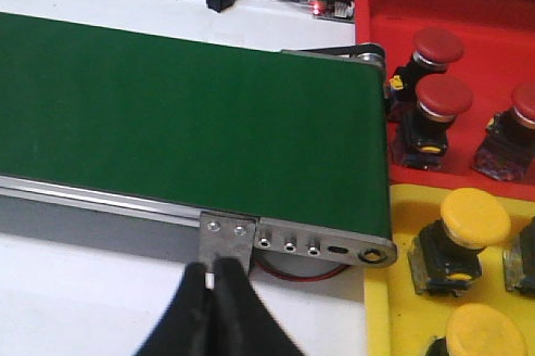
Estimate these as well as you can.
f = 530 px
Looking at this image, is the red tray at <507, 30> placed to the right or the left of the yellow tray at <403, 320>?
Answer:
right
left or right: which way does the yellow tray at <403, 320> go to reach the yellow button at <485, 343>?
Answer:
right
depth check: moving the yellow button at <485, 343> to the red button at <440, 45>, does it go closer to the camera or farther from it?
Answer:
farther
